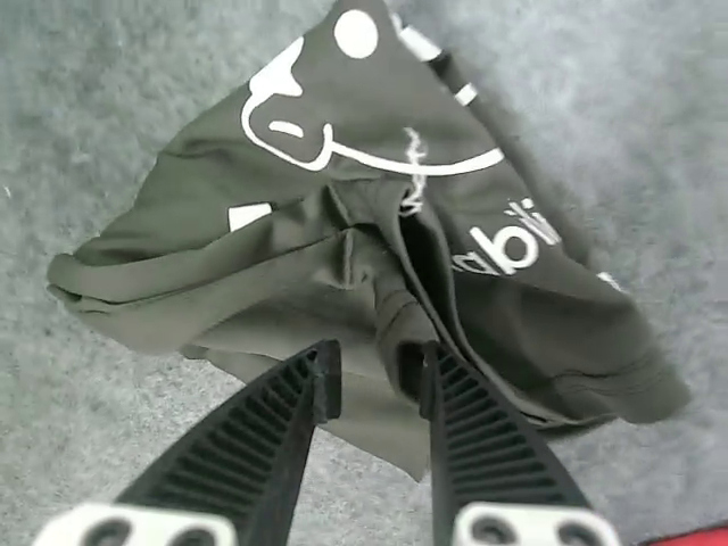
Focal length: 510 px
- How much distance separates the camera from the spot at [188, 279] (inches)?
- I'd say 5.9 inches.
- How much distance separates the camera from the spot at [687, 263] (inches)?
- I'd say 8.0 inches.
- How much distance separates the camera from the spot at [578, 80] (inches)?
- I'd say 7.1 inches.
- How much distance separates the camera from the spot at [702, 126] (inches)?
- I'd say 7.4 inches.
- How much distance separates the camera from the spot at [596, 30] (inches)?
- I'd say 6.9 inches.
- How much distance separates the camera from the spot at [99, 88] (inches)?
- I'd say 6.9 inches.
